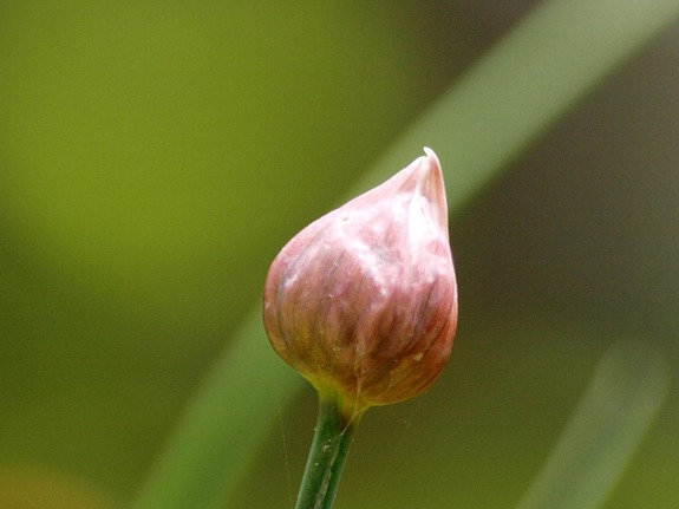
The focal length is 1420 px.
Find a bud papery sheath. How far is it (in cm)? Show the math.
Pixel: (370, 293)
Opposite edges: (327, 395), (426, 149)
Apparent size = √((426 − 327)² + (395 − 149)²) = 265 px
Physical size ≈ 1.7 cm
Depth = focal length × physical size ÷ apparent size = 1420 × 1.7 ÷ 265 = 9.1 cm
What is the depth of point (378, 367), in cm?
9.1
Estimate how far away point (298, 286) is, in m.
0.09
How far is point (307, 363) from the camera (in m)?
0.09
